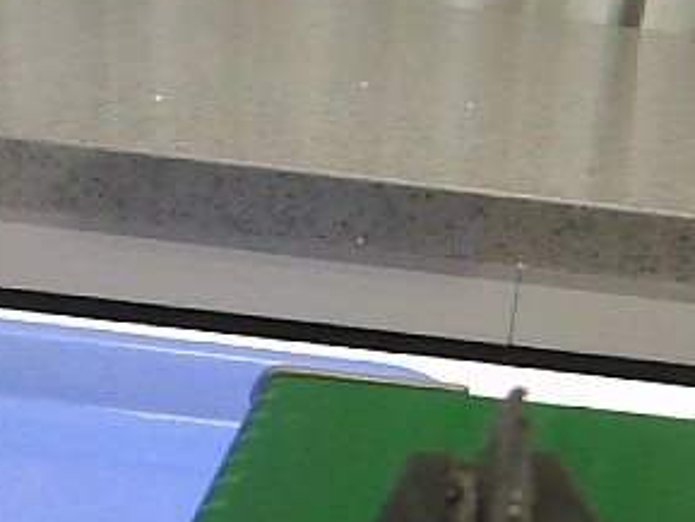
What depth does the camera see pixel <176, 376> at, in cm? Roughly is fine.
54 centimeters

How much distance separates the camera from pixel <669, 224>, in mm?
586 millimeters

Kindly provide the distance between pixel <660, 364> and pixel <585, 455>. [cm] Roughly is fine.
24 centimeters

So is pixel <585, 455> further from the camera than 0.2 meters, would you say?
yep

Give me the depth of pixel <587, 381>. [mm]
612 millimeters

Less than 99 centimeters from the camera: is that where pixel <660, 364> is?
yep

